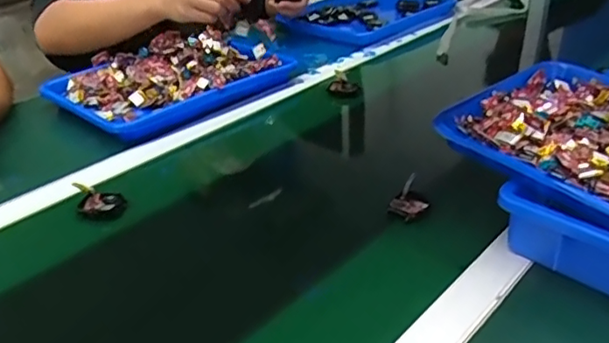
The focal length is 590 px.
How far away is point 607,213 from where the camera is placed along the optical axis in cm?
45.3

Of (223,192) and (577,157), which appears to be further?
(223,192)

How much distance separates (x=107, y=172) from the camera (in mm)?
658

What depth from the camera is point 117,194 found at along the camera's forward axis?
2.112 ft

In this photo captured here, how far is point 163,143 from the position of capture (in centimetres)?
73.4

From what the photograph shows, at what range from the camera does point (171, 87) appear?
2.831 ft

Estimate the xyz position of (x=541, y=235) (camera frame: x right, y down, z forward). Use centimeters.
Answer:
(19.9, 5.4, 49.7)

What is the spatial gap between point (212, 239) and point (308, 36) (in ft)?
1.761

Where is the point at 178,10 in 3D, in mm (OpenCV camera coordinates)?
(-187, -239, 882)

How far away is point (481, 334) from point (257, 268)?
100.1cm

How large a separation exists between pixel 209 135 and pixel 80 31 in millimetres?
353

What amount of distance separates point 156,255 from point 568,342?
3.490 ft

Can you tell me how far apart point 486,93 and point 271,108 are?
0.375 m

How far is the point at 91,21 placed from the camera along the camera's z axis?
0.946m

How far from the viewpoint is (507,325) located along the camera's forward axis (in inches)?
18.11

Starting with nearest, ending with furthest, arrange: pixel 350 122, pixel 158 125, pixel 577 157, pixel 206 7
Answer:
1. pixel 577 157
2. pixel 158 125
3. pixel 206 7
4. pixel 350 122

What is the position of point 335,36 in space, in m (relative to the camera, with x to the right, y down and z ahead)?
(0.057, -0.249, 1.092)

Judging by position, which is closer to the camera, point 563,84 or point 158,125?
point 563,84

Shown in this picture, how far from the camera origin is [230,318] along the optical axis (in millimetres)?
1421

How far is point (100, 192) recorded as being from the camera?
642 millimetres

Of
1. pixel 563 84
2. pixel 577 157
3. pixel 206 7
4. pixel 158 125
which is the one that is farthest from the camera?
pixel 206 7

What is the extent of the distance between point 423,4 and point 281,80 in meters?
0.462

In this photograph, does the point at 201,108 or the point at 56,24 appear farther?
the point at 56,24
